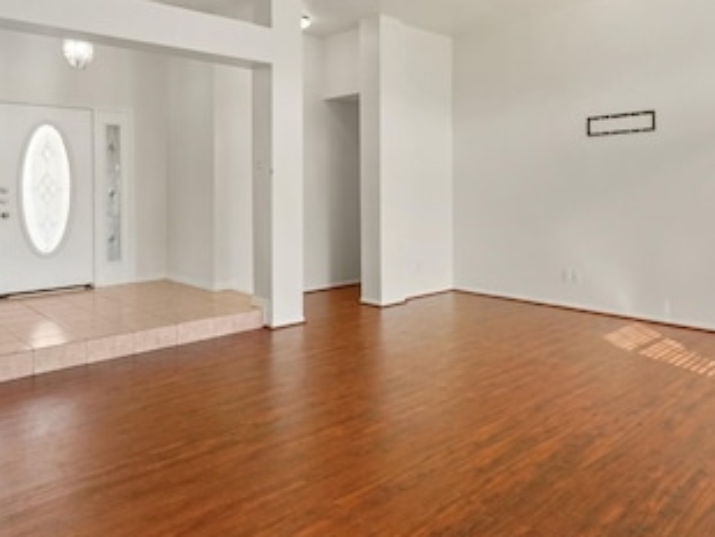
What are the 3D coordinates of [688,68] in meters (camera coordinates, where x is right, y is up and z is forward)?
(2.92, 1.76, 4.73)

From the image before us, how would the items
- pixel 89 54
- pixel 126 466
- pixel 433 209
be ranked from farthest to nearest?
1. pixel 433 209
2. pixel 89 54
3. pixel 126 466

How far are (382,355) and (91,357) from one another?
2.15m

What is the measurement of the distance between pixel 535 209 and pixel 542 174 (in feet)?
1.25

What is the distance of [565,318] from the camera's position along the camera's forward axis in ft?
18.2

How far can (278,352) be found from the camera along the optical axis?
4723 mm

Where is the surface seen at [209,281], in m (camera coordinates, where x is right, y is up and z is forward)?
(-1.56, -0.07, 6.63)

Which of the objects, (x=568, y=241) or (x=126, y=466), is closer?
(x=126, y=466)

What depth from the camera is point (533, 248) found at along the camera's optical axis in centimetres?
622

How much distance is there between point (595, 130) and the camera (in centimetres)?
548

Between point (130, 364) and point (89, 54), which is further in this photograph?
point (89, 54)

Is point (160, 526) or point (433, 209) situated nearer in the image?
point (160, 526)

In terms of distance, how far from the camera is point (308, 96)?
715 centimetres

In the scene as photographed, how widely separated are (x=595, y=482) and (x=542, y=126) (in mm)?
4220

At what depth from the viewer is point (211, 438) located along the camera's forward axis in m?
3.22

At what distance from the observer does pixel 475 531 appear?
232 cm

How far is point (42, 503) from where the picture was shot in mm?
2673

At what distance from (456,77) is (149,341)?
4408 mm

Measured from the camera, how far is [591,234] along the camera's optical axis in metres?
5.66

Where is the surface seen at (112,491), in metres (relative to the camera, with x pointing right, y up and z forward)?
(-1.00, -0.90, 2.73)

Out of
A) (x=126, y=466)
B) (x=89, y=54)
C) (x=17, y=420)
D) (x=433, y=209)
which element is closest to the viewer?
(x=126, y=466)

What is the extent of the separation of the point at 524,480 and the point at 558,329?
272 centimetres

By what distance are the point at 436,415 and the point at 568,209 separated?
10.9ft
